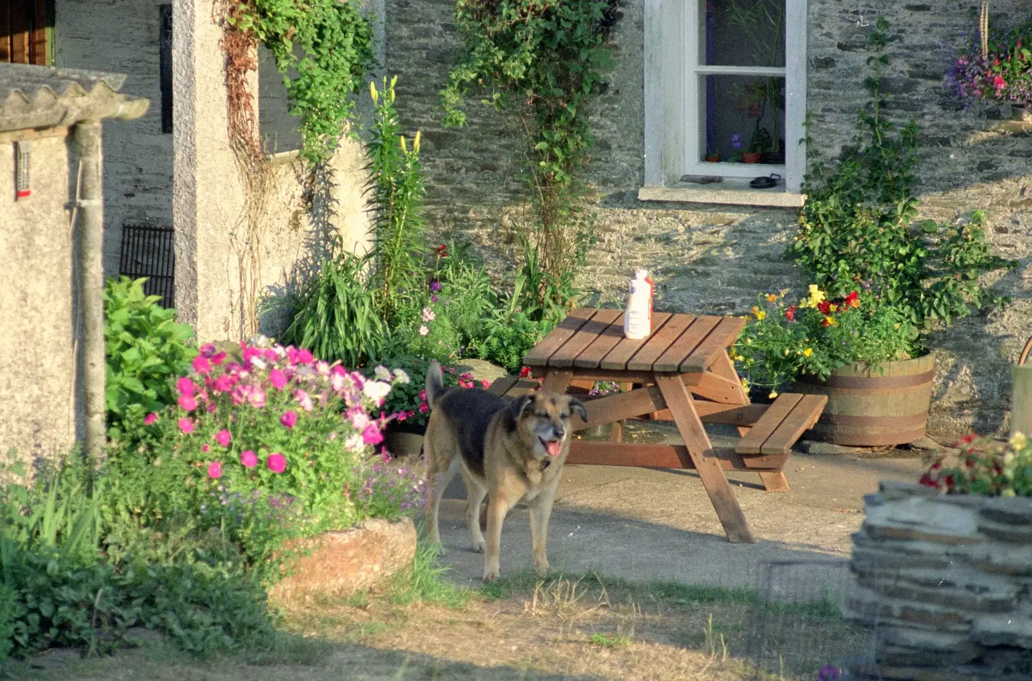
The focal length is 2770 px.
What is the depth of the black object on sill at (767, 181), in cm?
1912.5
